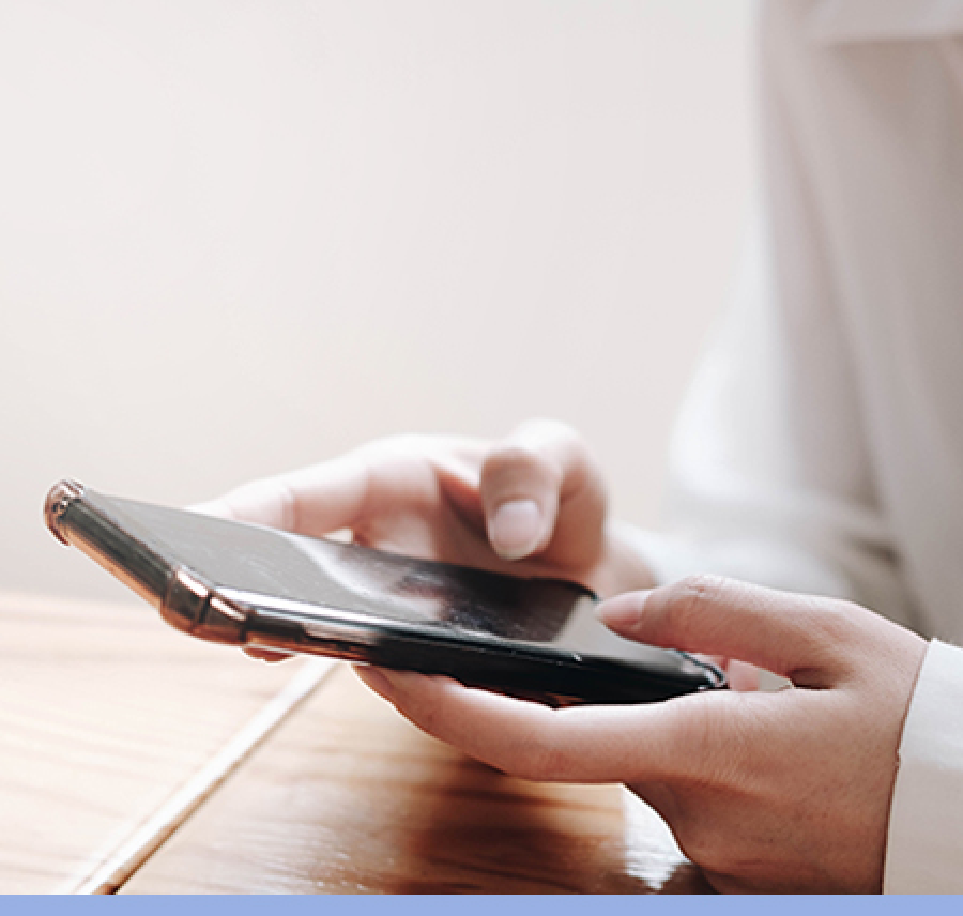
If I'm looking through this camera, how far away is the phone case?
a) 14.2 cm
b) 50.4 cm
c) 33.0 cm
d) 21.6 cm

c

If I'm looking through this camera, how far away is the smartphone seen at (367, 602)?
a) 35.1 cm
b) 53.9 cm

a

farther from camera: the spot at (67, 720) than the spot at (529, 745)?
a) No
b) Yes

b

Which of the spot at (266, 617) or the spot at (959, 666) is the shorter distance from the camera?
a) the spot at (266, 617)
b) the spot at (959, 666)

a

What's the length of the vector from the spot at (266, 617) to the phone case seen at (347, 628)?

2.3 cm

